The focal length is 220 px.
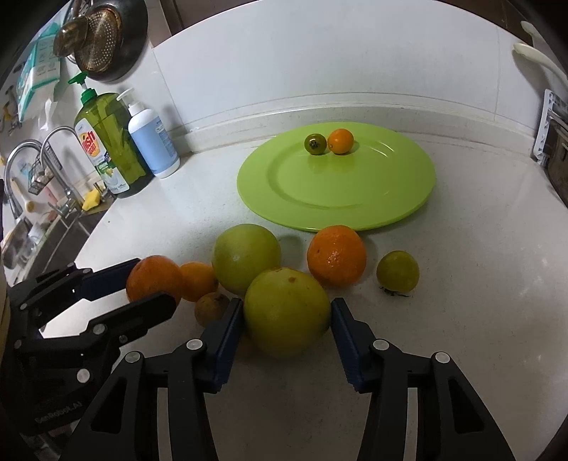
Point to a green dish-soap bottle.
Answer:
(107, 142)

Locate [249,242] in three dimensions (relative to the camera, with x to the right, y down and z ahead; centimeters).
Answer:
(-2.4, -0.1, 13.6)

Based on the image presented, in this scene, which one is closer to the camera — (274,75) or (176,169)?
(274,75)

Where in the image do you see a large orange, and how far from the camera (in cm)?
[151, 278], 11.0 cm

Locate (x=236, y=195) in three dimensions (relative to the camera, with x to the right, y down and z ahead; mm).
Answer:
(-61, -59, 254)

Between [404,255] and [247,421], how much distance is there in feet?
0.488

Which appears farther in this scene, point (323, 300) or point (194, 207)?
point (194, 207)

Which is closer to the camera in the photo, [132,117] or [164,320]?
[164,320]

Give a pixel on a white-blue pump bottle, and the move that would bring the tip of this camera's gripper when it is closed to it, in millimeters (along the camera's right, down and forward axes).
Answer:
(153,142), offset (-229, -211, 165)

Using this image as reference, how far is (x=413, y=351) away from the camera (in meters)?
0.111

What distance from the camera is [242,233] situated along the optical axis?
0.459 ft

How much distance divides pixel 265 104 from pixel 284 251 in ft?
0.896

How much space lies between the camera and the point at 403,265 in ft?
0.412

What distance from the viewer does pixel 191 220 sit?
243mm

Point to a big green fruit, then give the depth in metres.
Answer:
(286, 312), 0.098 metres

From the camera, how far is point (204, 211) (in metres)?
0.248

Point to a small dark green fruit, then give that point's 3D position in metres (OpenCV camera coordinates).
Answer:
(315, 144), at (0.035, -0.123, 0.248)

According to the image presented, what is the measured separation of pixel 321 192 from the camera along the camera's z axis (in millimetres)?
216

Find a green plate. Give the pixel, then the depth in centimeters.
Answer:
[391,199], 17.8 centimeters

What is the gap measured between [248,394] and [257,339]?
0.050 m

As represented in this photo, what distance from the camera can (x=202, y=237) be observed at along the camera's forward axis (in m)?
0.219

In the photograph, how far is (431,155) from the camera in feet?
0.767

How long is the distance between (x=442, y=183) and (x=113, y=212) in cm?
55.1
